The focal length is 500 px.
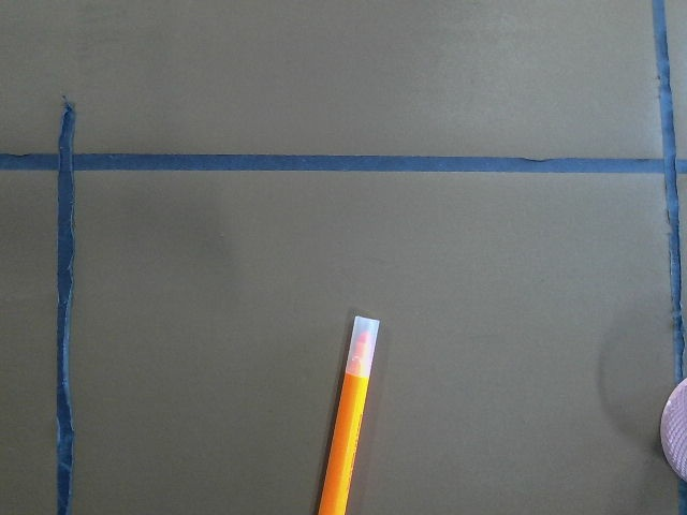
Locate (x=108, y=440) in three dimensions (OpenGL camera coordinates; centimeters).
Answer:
(-14.0, -10.7, -29.6)

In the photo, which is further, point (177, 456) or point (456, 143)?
point (456, 143)

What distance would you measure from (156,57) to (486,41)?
0.217 metres

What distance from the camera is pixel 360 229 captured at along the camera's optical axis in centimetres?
32.1

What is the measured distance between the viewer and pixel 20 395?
0.291 m

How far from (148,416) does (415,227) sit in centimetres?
20.2

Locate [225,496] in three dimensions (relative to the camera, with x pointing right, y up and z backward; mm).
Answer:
(-72, -143, -303)

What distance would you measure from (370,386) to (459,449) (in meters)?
0.071

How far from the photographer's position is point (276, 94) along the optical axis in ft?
1.047

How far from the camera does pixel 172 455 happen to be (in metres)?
0.300

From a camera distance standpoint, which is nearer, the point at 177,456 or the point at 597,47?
the point at 177,456

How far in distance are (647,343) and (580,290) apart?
0.201ft

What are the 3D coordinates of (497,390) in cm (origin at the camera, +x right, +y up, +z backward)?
(10.0, -8.5, -32.7)

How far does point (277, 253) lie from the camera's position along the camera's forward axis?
0.314 metres

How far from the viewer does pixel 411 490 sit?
1.039ft

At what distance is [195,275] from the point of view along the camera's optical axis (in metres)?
0.307

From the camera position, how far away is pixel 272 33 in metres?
0.321

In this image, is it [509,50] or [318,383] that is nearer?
[318,383]

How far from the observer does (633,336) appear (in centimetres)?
34.0

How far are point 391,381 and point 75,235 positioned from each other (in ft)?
0.700

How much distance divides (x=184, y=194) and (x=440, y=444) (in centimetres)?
22.6
